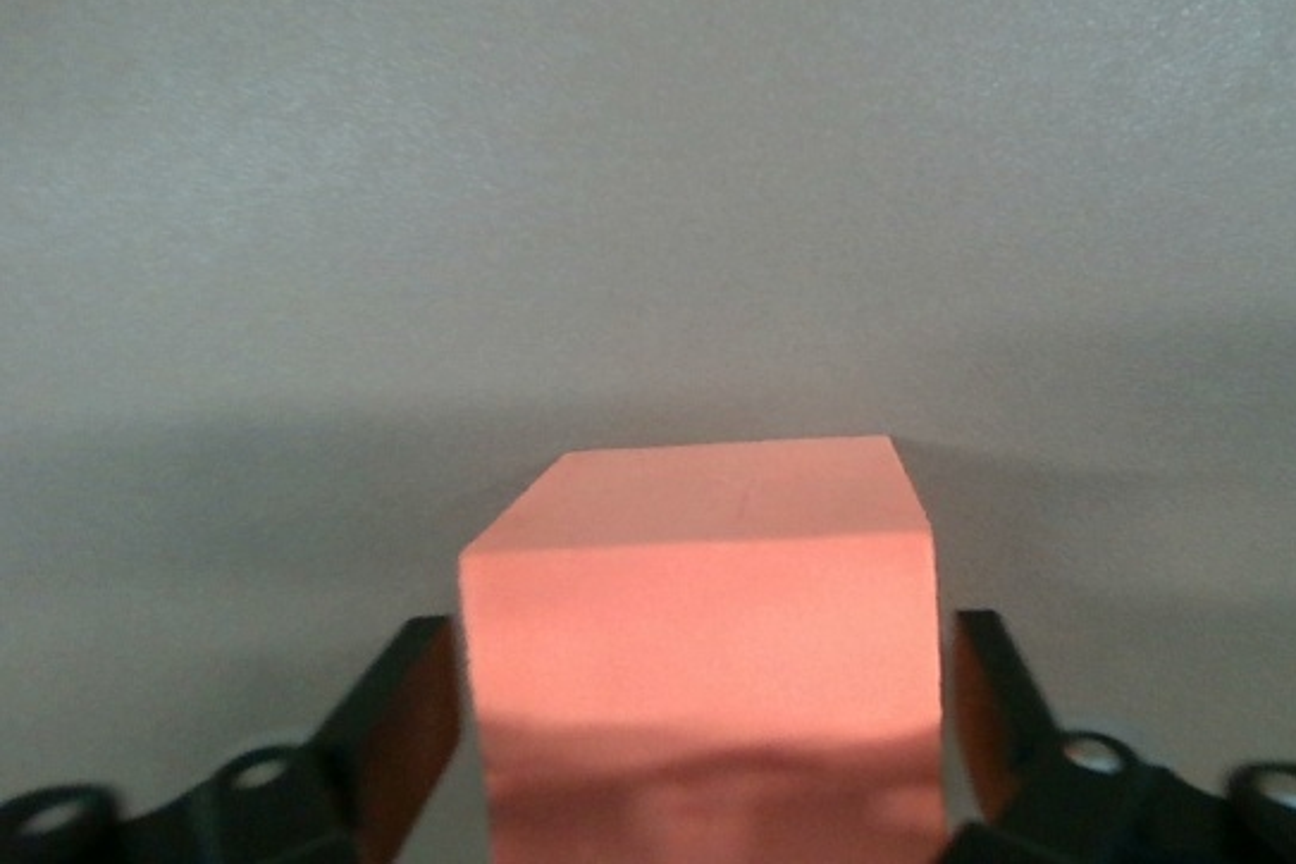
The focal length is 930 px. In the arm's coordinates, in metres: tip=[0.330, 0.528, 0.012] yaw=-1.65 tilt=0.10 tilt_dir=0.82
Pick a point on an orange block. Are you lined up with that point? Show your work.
Orange block: at (693, 626)
Where the gripper would land: (708, 631)
Gap right in the picture ≈ 0.005 m
Gap up in the picture ≈ 0.021 m
Picture right, in the arm's axes = (cos(yaw), sin(yaw)) = (cos(-1.65), sin(-1.65)) = (-0.079, -0.997)
Picture up, in the arm's axes = (-sin(yaw), cos(yaw)) = (0.997, -0.079)
Move = gap right · picture right + gap up · picture up = 0.005 · (-0.079, -0.997) + 0.021 · (0.997, -0.079) = (0.021, -0.007) m
New position = tip + move = (0.330, 0.528) + (0.021, -0.007) = (0.351, 0.521) m
Length of the move = √(0.021² + (-0.007)²) = 0.022 m
Lined up (within 0.02 m)? 0.022 ≥ 0.02, so no
